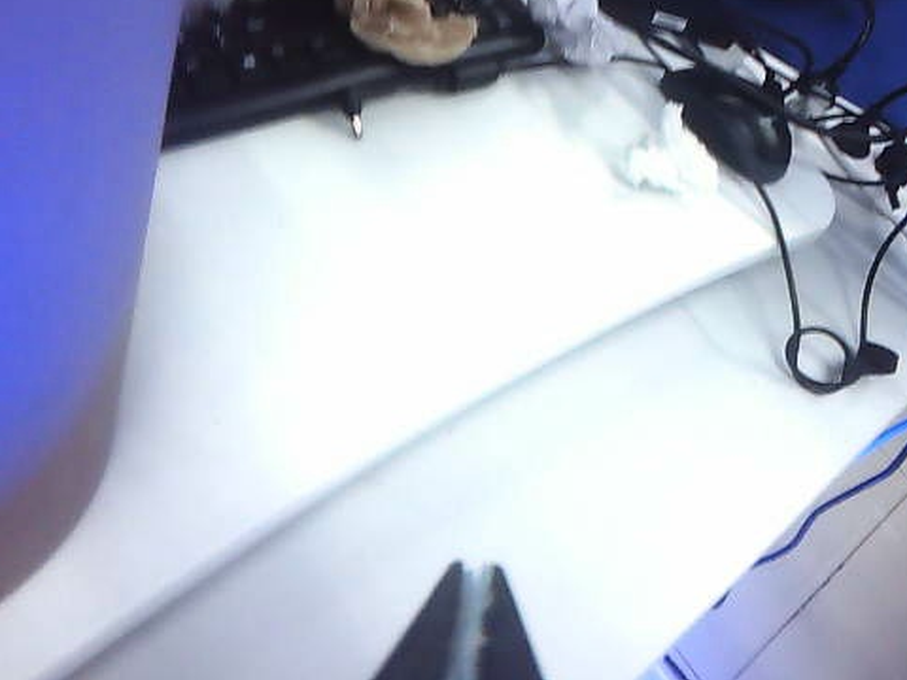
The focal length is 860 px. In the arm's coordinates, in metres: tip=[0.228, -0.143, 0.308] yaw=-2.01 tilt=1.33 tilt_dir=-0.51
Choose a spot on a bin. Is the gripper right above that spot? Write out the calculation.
Bin: at (31, 153)
Spot straight below the gripper: below the picture
Offset right in the picture: about -0.077 m
Offset up in the picture: about 0.071 m
Picture right, in the arm's axes = (cos(yaw), sin(yaw)) = (cos(-2.01), sin(-2.01)) = (-0.425, -0.905)
Picture up, in the arm's axes = (-sin(yaw), cos(yaw)) = (0.905, -0.425)
Move = offset right * picture right + offset up * picture up = -0.077 * (-0.425, -0.905) + 0.071 * (0.905, -0.425) = (0.097, 0.040) m
Target = tip + move = (0.228, -0.143) + (0.097, 0.040) = (0.325, -0.103) m
Distance to move = sqrt(0.097^2 + 0.040^2) = 0.105 m
Lined up (within 0.02 m)? 0.105 >= 0.02, so no
